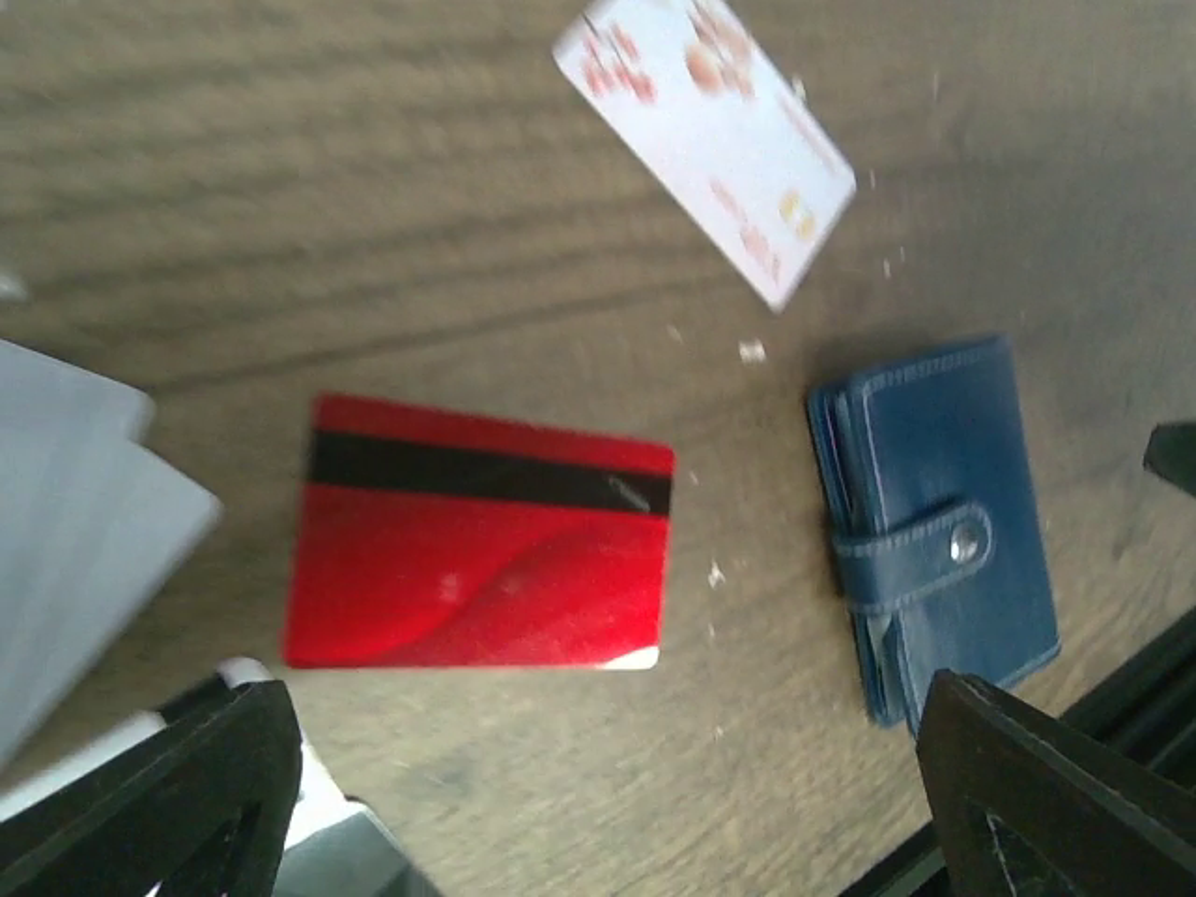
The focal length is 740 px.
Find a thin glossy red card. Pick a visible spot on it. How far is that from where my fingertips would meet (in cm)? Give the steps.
Where the fingertips would meet: at (610, 721), depth: about 9.5 cm
Thin glossy red card: at (468, 541), depth: about 15.7 cm
Forward = object depth - fingertip depth = 15.7 - 9.5 = 6.2 cm
Right of the fingertips: about -3.0 cm
Down from the fingertips: about -1.6 cm
Total distance = sqrt(forward^2 + right^2 + down^2) = sqrt(6.2^2 + (-3.0)^2 + (-1.6)^2) = 7.1 cm
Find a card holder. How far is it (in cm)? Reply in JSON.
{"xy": [920, 443], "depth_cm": 19.9}
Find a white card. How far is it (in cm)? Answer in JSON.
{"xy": [669, 70], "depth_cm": 18.5}
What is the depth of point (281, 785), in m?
0.09
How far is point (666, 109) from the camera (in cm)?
18.4
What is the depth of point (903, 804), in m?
0.22
